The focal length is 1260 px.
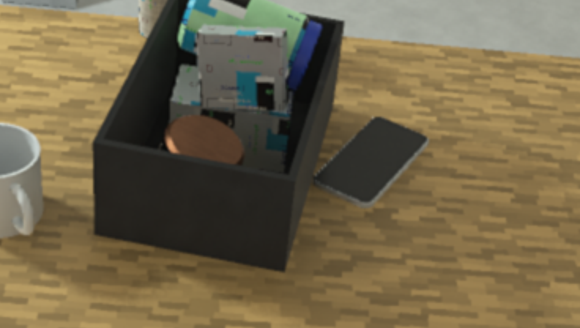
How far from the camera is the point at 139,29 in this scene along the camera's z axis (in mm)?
1589

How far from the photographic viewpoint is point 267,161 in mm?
1393

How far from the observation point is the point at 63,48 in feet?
5.11

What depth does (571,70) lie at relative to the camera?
1625mm

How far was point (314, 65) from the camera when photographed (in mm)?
1473

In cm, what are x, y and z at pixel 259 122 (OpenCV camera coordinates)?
(-3.3, -4.5, 136.1)

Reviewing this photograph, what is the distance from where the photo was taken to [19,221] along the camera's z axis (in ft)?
4.16

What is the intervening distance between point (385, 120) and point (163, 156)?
360mm

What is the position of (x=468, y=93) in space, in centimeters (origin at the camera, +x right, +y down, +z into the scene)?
(22.2, -8.7, 156.1)

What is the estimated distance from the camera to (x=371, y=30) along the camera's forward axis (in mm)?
2832

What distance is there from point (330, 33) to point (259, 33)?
16.0 centimetres

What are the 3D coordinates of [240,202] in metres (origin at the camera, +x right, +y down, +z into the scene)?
(-0.049, 0.038, 1.233)

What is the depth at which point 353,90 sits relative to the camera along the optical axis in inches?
60.76

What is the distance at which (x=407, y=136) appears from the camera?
146.6 cm
